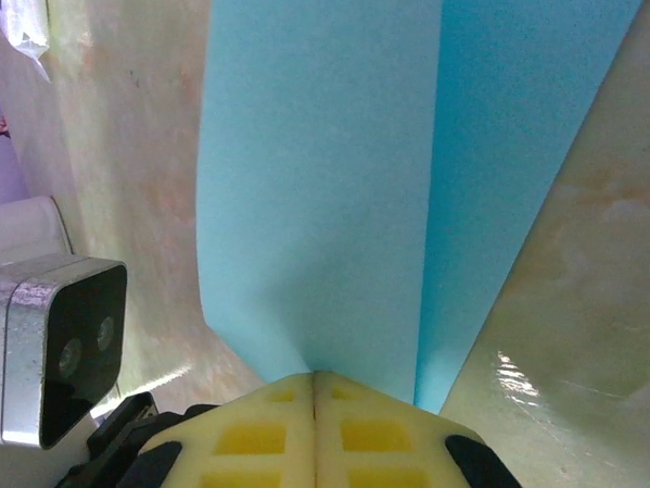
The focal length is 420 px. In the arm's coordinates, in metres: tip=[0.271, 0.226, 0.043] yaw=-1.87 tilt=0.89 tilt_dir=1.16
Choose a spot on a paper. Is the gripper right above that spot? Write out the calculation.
Paper: at (325, 162)
Where the gripper would land: (385, 350)
Gap right in the picture: about -0.019 m
Gap up in the picture: about 0.047 m
Picture right, in the arm's axes = (cos(yaw), sin(yaw)) = (cos(-1.87), sin(-1.87)) = (-0.295, -0.956)
Picture up, in the arm's axes = (-sin(yaw), cos(yaw)) = (0.956, -0.295)
Move = gap right * picture right + gap up * picture up = -0.019 * (-0.295, -0.956) + 0.047 * (0.956, -0.295) = (0.051, 0.004) m
New position = tip + move = (0.271, 0.226) + (0.051, 0.004) = (0.322, 0.230) m
Distance to move = sqrt(0.051^2 + 0.004^2) = 0.051 m
Lined up (within 0.02 m)? 0.051 >= 0.02, so no
